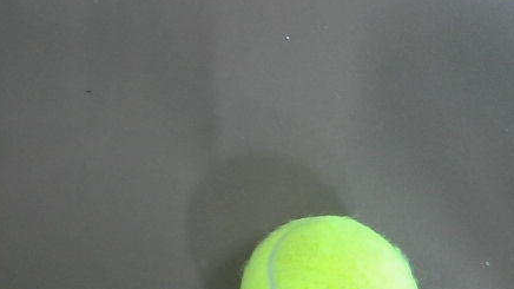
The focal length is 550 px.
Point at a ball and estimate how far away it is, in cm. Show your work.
Position in the image: (324, 280)
Endpoints: (242, 280), (414, 280)
Span in pixels = 414 - 242 = 172 px
Physical span ≈ 6.2 cm
Distance from the camera = focal length · physical span / span in pixels = 550 · 6.2 / 172 = 19.8 cm
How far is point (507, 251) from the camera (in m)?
0.249
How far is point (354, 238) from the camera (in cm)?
19.7
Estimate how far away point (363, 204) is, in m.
0.246
